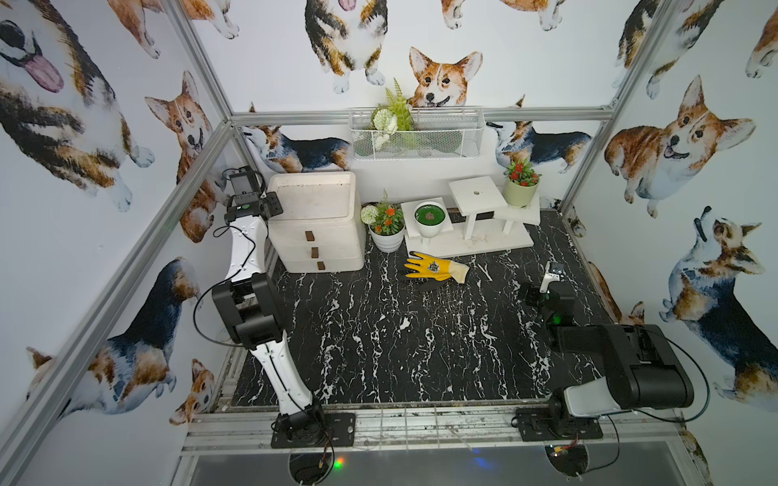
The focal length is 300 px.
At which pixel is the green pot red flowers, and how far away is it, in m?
(521, 182), 0.972 m
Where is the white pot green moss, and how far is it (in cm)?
(430, 216), 91.1 cm
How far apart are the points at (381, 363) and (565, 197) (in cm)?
95.2
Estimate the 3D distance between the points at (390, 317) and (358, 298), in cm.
12.7
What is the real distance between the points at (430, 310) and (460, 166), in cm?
54.0
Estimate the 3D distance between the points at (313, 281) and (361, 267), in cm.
16.7
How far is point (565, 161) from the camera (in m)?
1.11
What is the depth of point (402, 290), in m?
1.01
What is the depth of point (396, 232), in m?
1.02
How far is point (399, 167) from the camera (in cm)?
112.2
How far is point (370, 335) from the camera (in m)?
0.91
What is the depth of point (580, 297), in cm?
99.6
